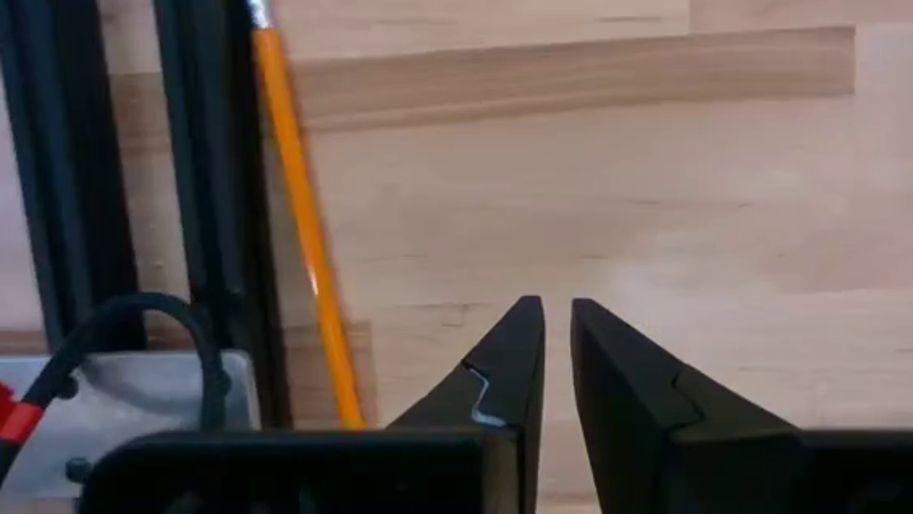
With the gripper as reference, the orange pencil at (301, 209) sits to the left.
